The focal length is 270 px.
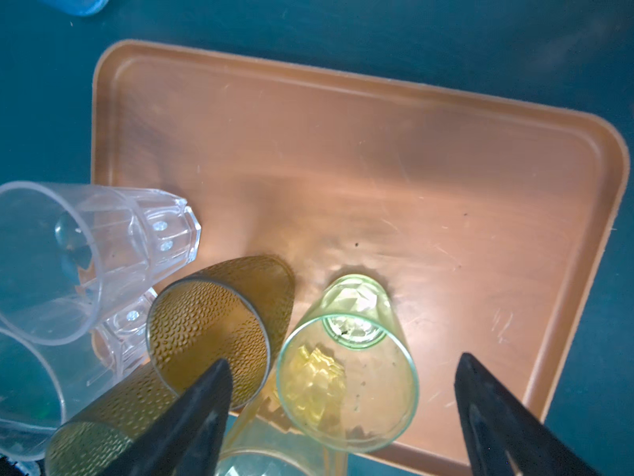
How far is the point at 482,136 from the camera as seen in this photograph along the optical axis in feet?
0.559

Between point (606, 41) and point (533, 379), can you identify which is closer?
point (606, 41)

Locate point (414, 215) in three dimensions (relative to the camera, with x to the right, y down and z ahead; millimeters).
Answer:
(73, -16, 191)

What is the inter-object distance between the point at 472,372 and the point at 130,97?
0.924ft

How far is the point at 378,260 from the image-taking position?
203 mm

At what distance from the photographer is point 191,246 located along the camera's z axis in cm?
22.7

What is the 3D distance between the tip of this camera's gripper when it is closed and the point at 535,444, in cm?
5.7

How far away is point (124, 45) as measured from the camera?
8.04 inches

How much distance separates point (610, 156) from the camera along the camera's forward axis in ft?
0.500

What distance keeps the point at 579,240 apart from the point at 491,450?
0.553 feet

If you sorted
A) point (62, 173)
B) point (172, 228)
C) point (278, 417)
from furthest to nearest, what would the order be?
point (62, 173)
point (172, 228)
point (278, 417)

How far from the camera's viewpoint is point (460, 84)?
0.556 ft

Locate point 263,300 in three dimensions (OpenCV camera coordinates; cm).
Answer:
(-2.8, 3.1, 15.1)

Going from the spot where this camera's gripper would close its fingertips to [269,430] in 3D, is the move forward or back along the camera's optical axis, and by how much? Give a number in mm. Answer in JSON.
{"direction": "forward", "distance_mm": 57}

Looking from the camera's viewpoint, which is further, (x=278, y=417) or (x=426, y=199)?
(x=426, y=199)

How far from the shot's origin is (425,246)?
0.193 m

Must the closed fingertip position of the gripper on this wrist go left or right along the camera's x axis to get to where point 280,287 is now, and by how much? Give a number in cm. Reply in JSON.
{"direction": "left", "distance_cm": 2.9}

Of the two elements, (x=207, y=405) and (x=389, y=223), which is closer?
(x=207, y=405)

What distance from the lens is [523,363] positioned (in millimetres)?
196

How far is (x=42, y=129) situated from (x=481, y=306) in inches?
15.46

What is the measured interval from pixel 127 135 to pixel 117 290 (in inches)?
5.28

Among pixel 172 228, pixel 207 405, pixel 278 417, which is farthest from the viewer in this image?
pixel 172 228

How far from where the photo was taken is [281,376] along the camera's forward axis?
151 mm

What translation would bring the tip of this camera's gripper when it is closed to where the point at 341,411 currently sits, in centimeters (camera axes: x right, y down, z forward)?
(1.0, 5.6, 7.4)

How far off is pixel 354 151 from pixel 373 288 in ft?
0.314

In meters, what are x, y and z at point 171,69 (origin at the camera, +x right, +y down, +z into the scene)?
(-0.112, -0.123, 0.209)

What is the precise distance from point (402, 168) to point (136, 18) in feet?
0.772
